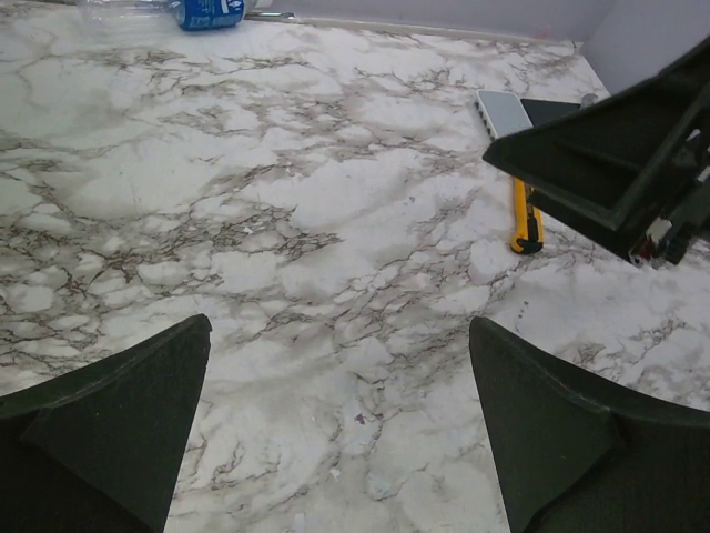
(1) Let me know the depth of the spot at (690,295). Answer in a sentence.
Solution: The z-distance from the camera to the spot at (690,295) is 55.2 centimetres.
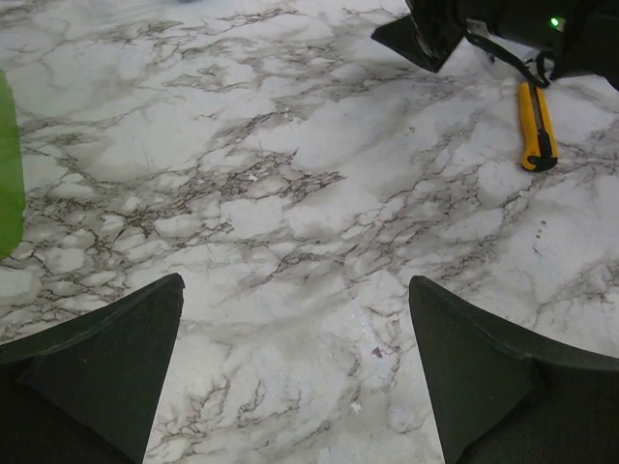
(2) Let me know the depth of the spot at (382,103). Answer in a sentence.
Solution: The z-distance from the camera to the spot at (382,103) is 42.8 centimetres.
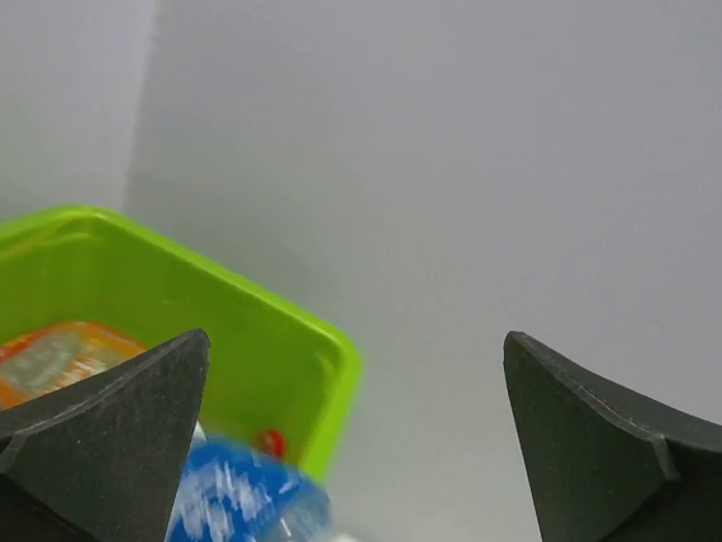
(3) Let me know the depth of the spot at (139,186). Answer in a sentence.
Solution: The z-distance from the camera to the spot at (139,186) is 56.7 centimetres.
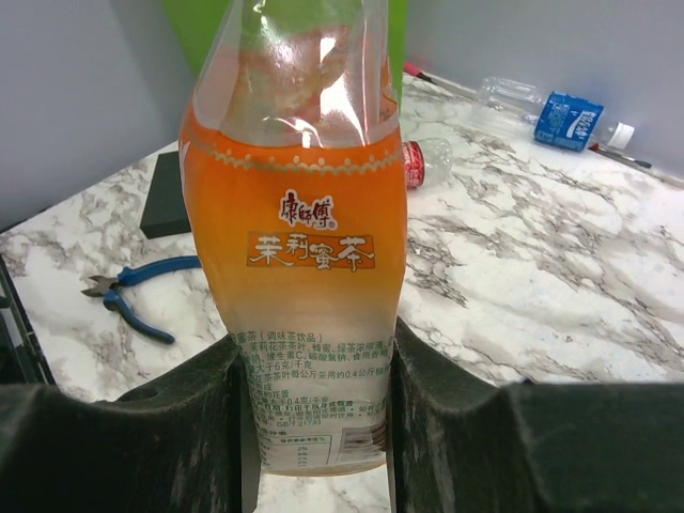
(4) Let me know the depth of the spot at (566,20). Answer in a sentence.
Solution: The z-distance from the camera to the spot at (566,20) is 54.1 centimetres.
